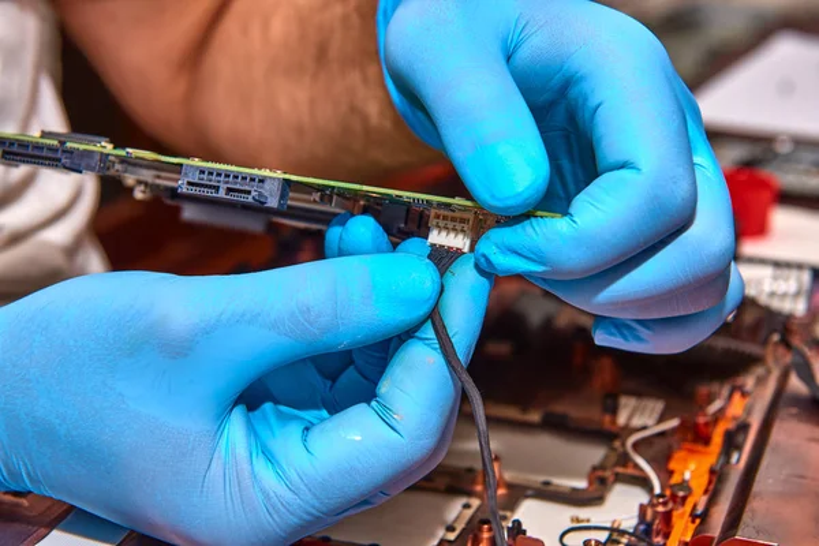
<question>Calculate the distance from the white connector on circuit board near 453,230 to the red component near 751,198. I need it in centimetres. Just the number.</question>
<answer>26.2</answer>
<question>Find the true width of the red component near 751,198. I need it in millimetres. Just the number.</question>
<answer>18</answer>
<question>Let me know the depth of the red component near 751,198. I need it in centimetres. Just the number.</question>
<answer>56.9</answer>
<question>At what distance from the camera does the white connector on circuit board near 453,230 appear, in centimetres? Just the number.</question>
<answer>33.7</answer>
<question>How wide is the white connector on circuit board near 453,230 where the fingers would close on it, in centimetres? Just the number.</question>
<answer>1.1</answer>
